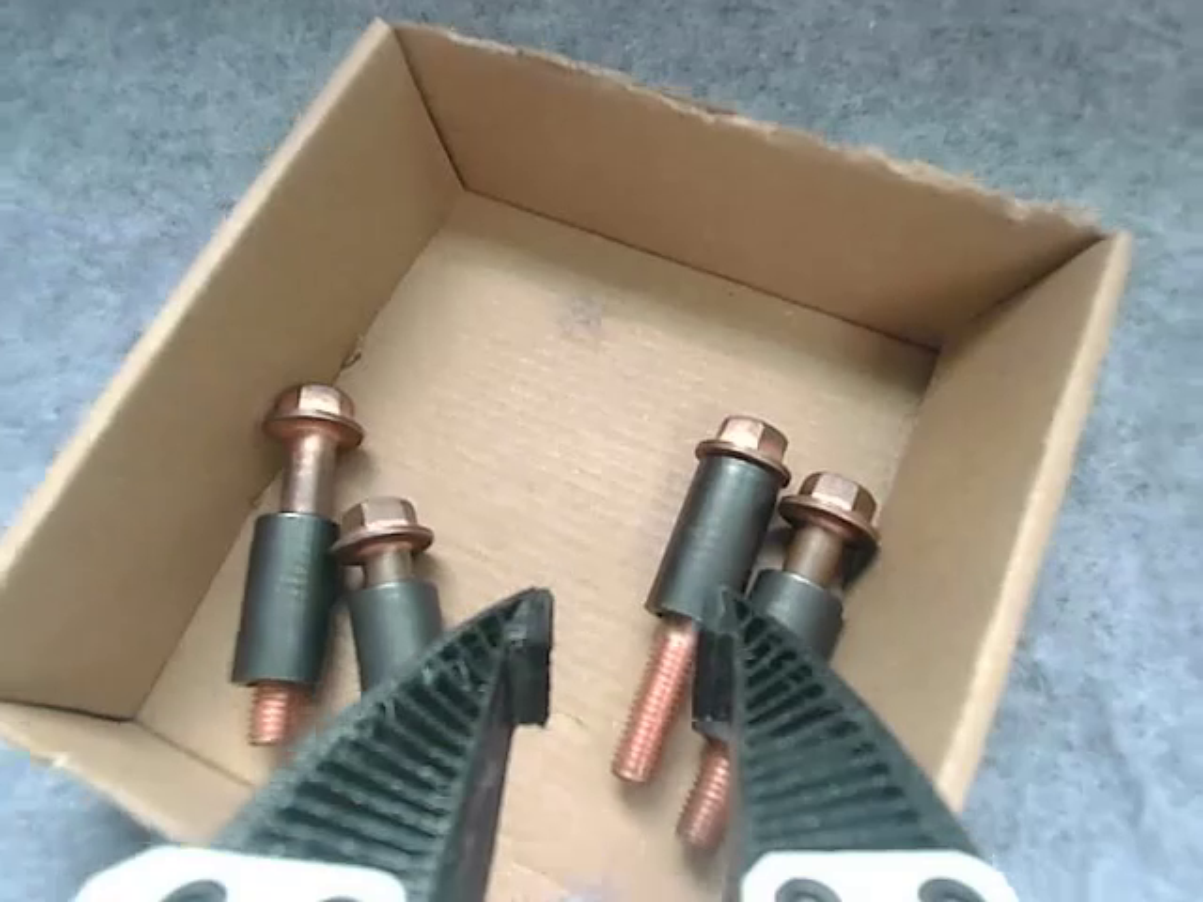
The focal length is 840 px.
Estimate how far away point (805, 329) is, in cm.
20.0
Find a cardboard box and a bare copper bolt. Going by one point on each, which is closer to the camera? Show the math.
Cardboard box: at (553, 264), depth ≈ 21.3 cm
Bare copper bolt: at (382, 536), depth ≈ 17.2 cm
Comparison: 17.2 < 21.3
Closer: bare copper bolt
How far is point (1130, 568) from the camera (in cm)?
17.7
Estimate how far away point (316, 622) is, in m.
0.171
